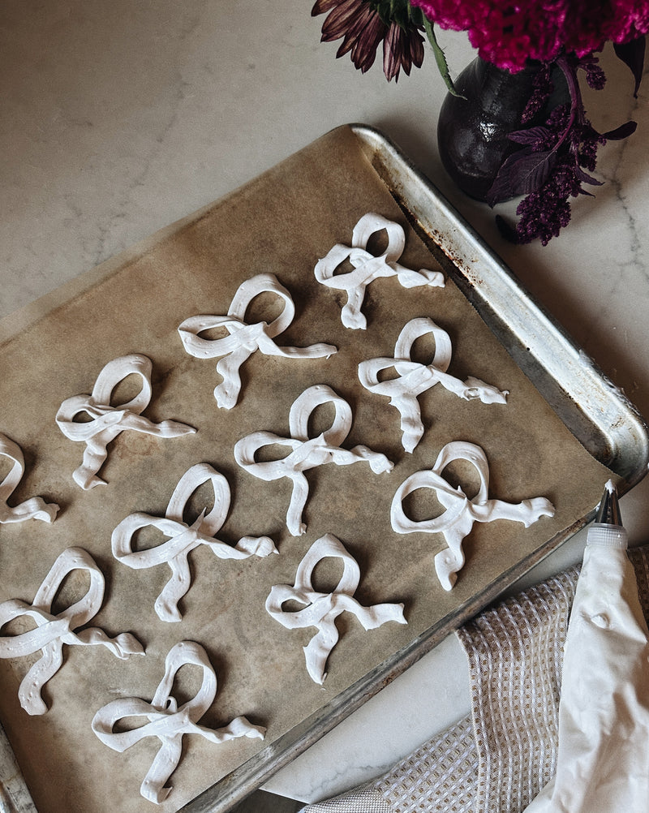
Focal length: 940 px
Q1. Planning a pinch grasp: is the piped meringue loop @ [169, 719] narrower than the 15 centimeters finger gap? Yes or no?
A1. Yes.

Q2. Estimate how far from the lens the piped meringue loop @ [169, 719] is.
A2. About 64.9 centimeters.

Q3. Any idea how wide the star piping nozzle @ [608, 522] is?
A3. About 1.8 centimeters.

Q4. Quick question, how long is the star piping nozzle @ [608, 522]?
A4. About 4.5 centimeters.

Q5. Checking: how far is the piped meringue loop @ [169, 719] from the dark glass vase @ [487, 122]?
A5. About 47.0 centimeters.

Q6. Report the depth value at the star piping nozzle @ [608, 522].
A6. About 63.7 centimeters.

